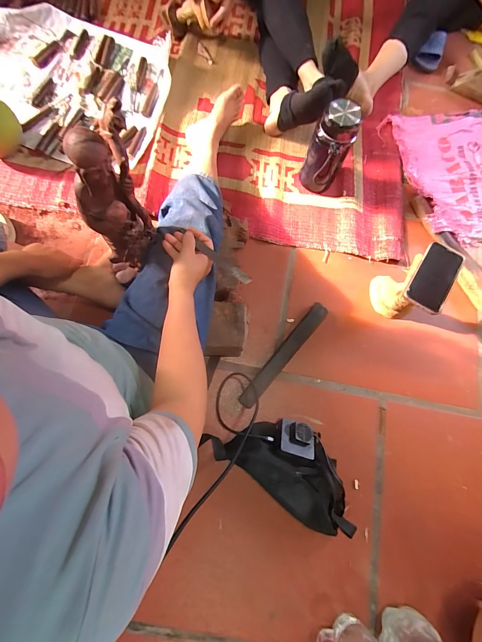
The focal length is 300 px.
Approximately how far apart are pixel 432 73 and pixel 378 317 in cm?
88.7

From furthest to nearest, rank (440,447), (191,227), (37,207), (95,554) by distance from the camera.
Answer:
(37,207) → (440,447) → (191,227) → (95,554)

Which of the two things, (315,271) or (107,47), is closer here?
(315,271)

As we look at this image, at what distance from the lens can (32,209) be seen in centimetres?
75.4

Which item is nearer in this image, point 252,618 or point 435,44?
point 252,618

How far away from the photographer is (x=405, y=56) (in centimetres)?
94.6

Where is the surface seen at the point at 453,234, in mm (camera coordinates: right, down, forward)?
(578, -236, 810)

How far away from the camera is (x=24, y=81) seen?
84.9 cm

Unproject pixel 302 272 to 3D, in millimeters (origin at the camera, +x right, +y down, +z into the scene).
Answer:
(161, -128, 777)

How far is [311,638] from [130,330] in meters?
0.67

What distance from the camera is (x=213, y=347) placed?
0.62 metres

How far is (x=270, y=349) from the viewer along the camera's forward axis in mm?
717

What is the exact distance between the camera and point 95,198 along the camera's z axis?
16.52 inches

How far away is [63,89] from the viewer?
33.94 inches

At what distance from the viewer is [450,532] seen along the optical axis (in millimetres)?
635

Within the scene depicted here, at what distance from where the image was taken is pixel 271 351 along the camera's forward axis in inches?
28.18

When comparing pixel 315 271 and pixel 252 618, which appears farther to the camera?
pixel 315 271

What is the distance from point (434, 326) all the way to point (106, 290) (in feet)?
2.61

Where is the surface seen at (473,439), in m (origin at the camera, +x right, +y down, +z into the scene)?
(0.533, 0.273, 0.683)

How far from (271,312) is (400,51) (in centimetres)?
94.6

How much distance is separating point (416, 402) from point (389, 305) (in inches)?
9.43

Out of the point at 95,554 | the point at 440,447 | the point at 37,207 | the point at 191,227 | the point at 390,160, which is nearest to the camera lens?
the point at 95,554

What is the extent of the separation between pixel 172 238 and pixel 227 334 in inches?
8.37
